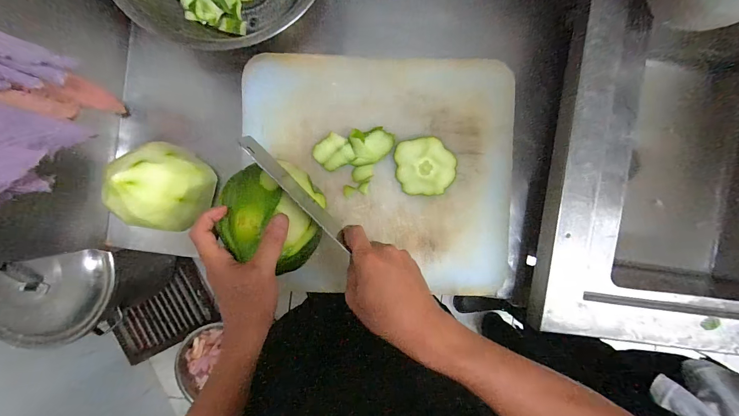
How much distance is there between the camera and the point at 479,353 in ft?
0.902

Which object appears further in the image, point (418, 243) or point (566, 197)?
point (418, 243)

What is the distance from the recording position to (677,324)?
1.369 feet

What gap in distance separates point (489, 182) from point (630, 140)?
18.8 centimetres

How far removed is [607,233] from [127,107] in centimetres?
72.2

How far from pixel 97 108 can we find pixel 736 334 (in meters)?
0.899

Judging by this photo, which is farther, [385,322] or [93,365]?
[93,365]

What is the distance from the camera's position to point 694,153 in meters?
0.754

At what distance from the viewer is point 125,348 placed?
1.152 metres

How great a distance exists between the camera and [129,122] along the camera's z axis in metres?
0.482

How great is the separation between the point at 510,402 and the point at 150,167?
43.5 centimetres

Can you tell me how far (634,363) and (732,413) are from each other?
110 mm

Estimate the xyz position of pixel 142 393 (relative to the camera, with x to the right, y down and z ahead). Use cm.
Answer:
(-81.3, 66.5, 112.3)

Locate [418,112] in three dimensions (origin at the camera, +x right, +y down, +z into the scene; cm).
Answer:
(7.2, -14.0, 46.1)

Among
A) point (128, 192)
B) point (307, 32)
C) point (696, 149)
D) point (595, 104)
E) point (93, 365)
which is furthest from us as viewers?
point (93, 365)

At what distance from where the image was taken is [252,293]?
0.988 ft

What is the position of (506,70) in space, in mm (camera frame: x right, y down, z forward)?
(200, -200, 456)

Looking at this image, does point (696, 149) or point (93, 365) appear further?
point (93, 365)

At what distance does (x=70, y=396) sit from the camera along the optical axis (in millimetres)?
945

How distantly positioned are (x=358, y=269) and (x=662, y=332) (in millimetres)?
425

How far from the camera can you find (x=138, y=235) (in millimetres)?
491

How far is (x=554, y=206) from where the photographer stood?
0.417m

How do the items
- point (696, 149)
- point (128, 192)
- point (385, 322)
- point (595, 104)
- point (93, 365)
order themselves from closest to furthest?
1. point (385, 322)
2. point (128, 192)
3. point (595, 104)
4. point (696, 149)
5. point (93, 365)
